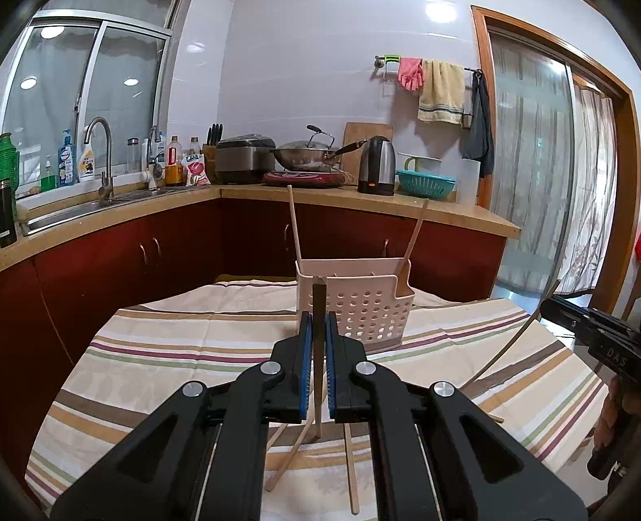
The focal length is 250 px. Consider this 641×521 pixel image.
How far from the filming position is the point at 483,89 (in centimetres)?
82.8

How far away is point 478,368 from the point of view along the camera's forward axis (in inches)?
13.24

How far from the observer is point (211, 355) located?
0.350 meters

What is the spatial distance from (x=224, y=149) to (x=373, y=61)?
36.82 inches

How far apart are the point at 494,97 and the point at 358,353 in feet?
4.780

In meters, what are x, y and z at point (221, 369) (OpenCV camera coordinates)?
(-0.147, 0.163, 0.328)

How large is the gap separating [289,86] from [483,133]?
3.664 ft

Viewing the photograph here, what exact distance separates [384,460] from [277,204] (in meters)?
0.893

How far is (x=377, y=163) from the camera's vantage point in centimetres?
85.4

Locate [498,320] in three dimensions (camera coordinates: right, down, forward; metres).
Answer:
(0.422, 0.144, 0.470)

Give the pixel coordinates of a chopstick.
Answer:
[318,361]

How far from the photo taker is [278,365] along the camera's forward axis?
0.078 metres

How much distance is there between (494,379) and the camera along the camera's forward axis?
0.307 meters

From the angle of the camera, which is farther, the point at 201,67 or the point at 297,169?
the point at 201,67

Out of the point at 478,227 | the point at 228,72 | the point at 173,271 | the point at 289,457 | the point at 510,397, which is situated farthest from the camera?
the point at 228,72

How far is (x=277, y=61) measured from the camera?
1189 mm

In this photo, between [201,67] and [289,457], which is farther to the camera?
[201,67]

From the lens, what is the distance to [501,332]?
1.409 ft
